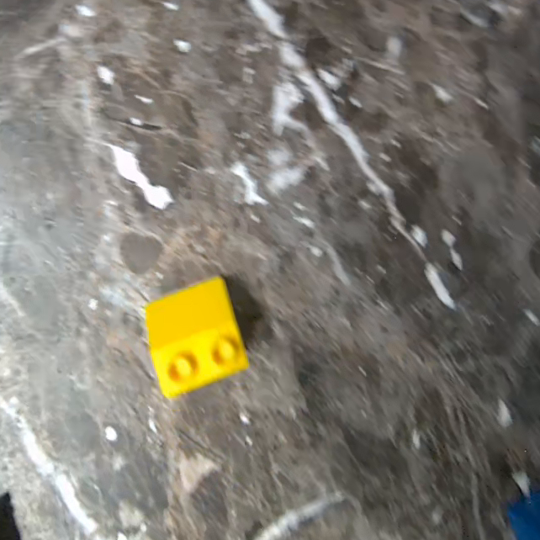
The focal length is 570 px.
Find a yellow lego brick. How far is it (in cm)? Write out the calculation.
Position in the image: (194, 338)
Endpoints: (180, 291), (207, 384)
Span in the image = √((207 - 180)² + (384 - 291)²) = 97 px
Real span ≈ 3.5 cm
Depth = focal length × real span / span in the image = 570 × 3.5 / 97 = 20.6 cm
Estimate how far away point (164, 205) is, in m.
0.235
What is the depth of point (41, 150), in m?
0.231
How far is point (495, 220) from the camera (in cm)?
25.2
